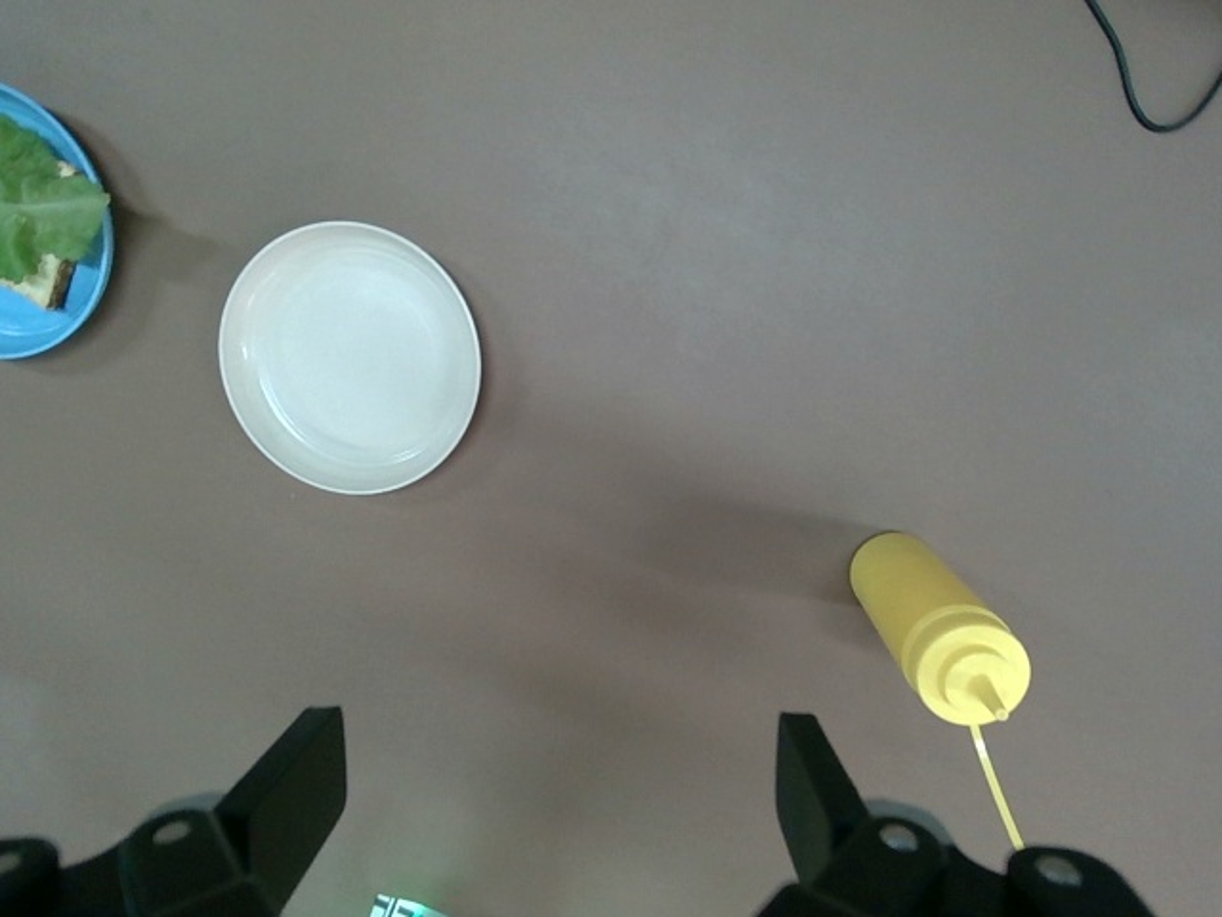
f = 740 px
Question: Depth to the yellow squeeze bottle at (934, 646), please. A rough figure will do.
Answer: 40 cm.

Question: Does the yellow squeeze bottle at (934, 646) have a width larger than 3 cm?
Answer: Yes.

